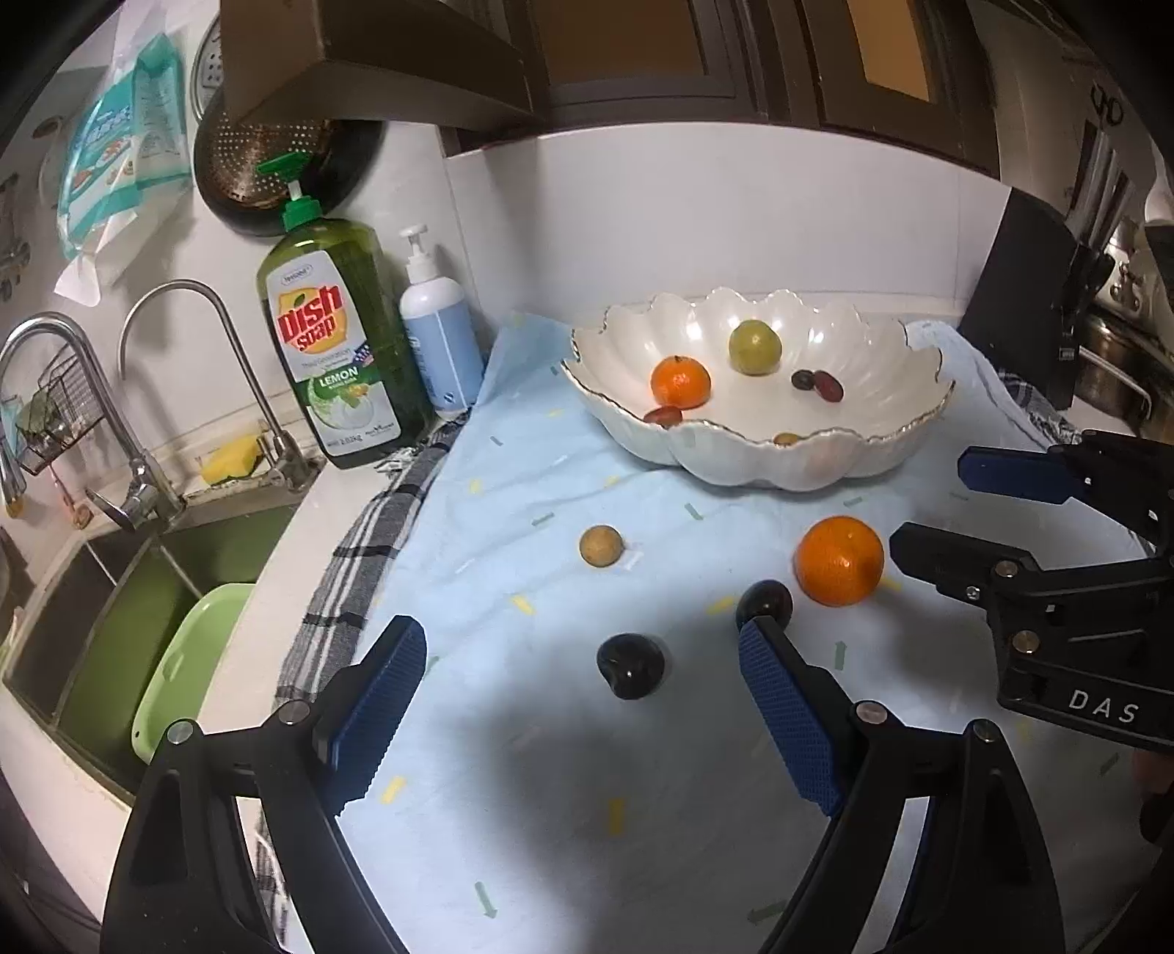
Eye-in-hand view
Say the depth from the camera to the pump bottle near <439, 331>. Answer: Around 354 mm.
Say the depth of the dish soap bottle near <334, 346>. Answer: Around 312 mm.
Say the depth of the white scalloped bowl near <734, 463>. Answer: Around 220 mm.
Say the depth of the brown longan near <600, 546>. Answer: Around 234 mm.
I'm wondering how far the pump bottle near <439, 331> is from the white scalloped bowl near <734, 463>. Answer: Somewhere around 272 mm.
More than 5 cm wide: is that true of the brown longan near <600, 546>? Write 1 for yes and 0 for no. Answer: 0
